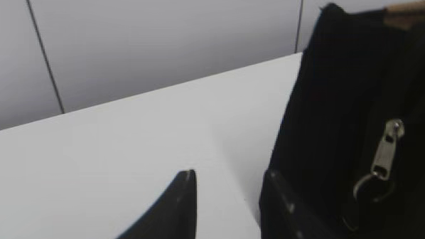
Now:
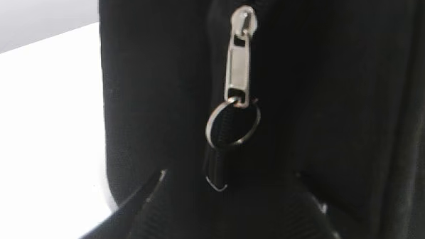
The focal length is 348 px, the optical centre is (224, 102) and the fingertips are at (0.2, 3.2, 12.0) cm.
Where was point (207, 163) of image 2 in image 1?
[347, 209]
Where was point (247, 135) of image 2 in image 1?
[382, 197]
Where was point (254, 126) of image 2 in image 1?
[388, 193]
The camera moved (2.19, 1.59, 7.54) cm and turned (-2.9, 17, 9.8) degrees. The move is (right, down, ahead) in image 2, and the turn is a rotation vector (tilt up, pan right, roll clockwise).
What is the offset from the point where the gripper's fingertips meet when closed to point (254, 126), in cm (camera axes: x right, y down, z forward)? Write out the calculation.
Same point in image 1: (388, 193)
Lens distortion: small, but the shift is too small to rely on once the turn is undone
Depth by eye ≈ 12.7 cm
Right of the camera = (x − centre x) × depth / focal length = (254 − 224) × 12.7 / 348 = 1.1 cm
Down from the camera = (y − centre y) × depth / focal length = (126 − 102) × 12.7 / 348 = 0.9 cm
From the fingertips = (right, down, depth) − fingertips = (1.1, 0.9, 12.7) − (0.2, 3.2, 12.0) = (0.9, -2.3, 0.7) cm
Between the fingers? no
